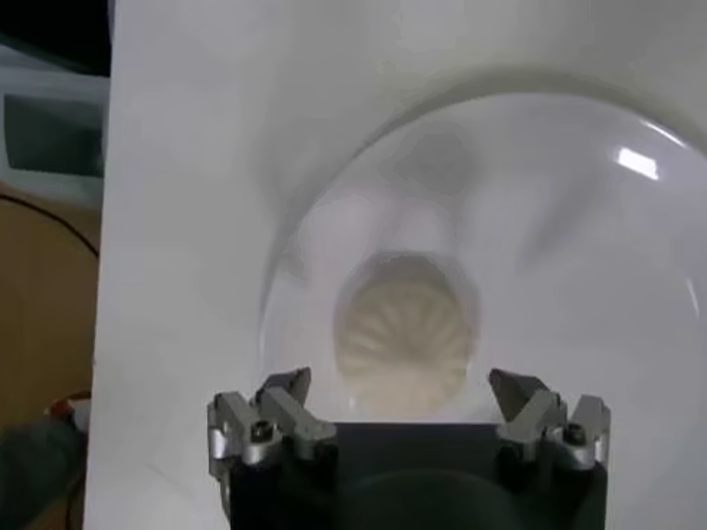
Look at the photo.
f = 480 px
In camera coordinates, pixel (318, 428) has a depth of 6.1 in.
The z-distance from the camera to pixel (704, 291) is 11.1 in.
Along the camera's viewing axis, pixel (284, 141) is 11.7 in out.
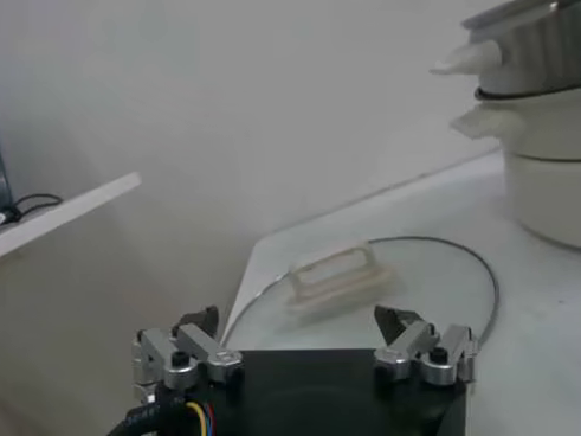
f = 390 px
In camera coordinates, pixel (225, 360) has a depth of 6.4 in.
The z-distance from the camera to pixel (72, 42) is 25.9 in.
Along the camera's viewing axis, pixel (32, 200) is 29.6 in out.
